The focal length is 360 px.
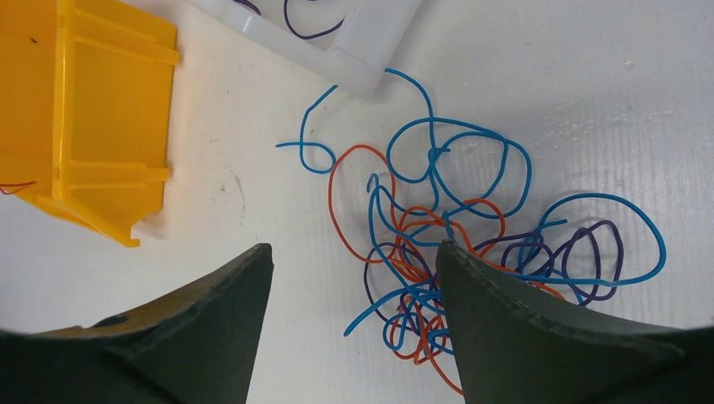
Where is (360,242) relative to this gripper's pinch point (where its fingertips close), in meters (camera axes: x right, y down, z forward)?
(0.003, 0.005, 0.071)

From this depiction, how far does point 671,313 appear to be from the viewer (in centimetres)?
15.7

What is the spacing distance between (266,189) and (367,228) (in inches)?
3.12

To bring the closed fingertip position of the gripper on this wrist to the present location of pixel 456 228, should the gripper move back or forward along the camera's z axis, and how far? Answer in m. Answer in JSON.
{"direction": "forward", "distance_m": 0.045}

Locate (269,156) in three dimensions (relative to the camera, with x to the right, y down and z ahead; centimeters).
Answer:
(-6.0, -3.3, 24.7)

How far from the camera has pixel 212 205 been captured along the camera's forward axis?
0.27 metres

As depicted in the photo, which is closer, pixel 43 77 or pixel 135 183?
pixel 135 183

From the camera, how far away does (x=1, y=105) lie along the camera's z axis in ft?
0.89

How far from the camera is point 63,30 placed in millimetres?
208

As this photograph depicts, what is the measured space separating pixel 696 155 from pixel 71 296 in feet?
1.63

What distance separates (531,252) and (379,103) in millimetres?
115

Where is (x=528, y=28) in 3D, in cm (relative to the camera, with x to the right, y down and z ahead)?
(8.3, -8.6, 17.5)

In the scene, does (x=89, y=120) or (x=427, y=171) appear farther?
(x=89, y=120)

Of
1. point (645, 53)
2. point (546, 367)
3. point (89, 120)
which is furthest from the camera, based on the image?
point (89, 120)

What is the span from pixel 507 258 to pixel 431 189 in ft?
0.17

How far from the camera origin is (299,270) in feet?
0.79

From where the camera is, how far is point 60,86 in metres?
0.21

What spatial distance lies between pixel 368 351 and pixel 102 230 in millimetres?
200

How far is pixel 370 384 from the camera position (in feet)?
0.73

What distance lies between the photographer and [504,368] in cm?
8.3

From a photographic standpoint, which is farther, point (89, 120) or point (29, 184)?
point (29, 184)

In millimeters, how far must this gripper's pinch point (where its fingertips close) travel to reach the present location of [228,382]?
69

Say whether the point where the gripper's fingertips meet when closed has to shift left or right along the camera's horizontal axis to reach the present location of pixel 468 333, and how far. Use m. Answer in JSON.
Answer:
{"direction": "right", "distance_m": 0.035}

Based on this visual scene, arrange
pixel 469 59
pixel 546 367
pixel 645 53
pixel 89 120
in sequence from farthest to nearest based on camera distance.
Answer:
pixel 89 120, pixel 469 59, pixel 645 53, pixel 546 367

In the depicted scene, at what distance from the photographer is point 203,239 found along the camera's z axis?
0.28m

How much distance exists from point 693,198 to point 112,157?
32.5cm

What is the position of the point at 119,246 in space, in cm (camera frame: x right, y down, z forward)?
(-21.5, 3.7, 32.6)
